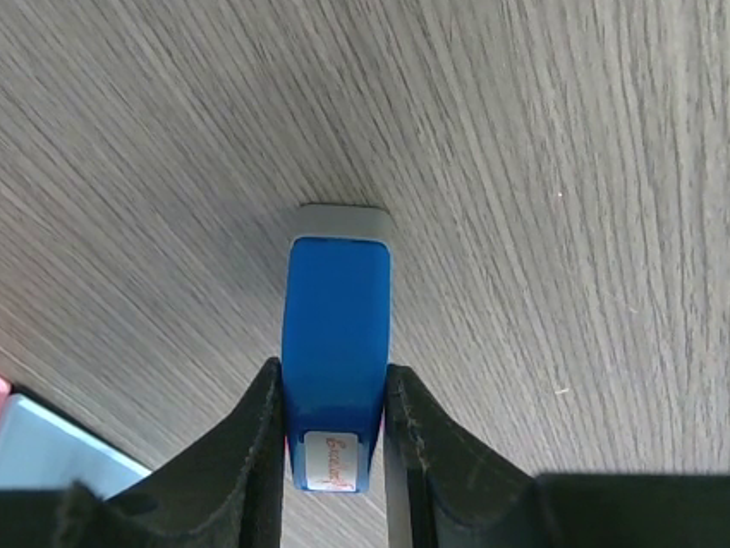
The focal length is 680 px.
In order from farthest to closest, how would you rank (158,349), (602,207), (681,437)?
1. (681,437)
2. (158,349)
3. (602,207)

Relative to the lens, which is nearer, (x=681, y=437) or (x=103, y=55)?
(x=103, y=55)

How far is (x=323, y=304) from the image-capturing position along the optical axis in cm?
12.9

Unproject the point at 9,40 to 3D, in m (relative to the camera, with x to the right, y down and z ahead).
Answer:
(-0.065, -0.043, 0.123)

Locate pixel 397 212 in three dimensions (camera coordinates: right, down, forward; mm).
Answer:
(7, -14, 151)

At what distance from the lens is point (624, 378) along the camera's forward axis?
0.646 ft

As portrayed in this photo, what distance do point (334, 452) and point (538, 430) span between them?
11.0cm

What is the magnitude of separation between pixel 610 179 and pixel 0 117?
12.6 centimetres

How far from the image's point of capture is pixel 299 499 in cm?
27.8

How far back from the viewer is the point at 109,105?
133 millimetres

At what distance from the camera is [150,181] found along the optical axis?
0.147m

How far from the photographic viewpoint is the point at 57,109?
134mm

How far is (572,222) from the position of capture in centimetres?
15.0

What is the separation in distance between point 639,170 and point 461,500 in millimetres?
92

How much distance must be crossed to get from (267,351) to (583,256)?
0.092m

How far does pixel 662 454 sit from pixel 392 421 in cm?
15.0

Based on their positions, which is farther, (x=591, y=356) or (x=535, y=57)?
(x=591, y=356)

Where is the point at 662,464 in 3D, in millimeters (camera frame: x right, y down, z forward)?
(105, 67, 237)

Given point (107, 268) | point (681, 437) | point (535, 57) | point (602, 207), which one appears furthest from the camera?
point (681, 437)

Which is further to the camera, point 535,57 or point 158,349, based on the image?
point 158,349

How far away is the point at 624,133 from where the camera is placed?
132 millimetres

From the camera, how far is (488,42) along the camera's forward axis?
119 millimetres

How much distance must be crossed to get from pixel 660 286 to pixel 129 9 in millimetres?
132
